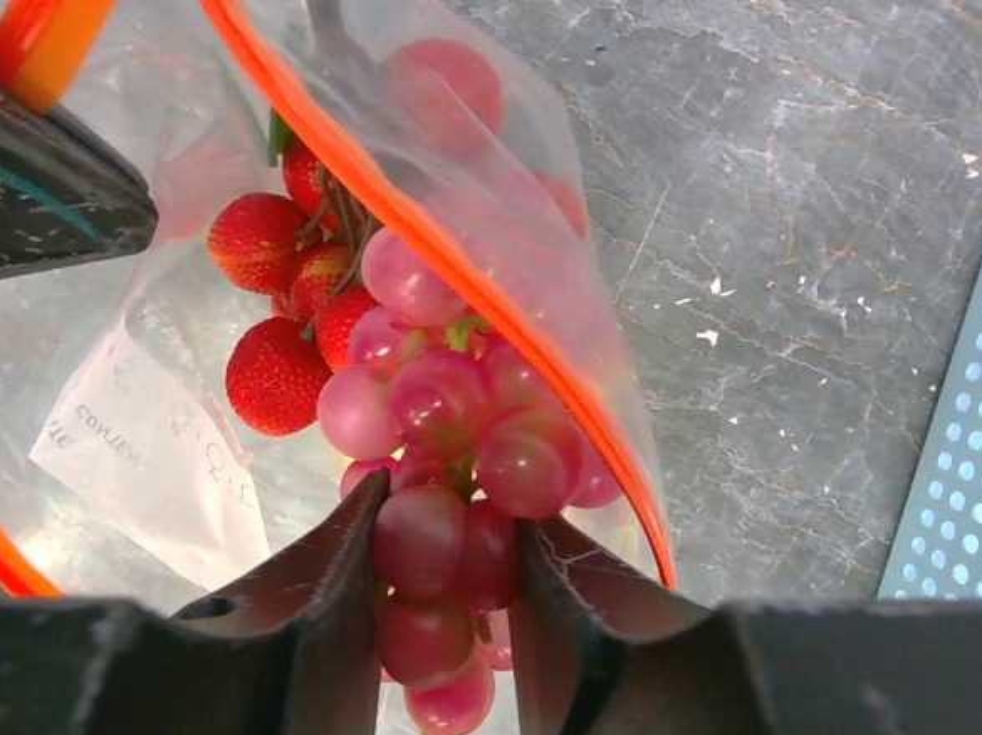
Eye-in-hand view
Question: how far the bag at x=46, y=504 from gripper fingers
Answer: 0.310m

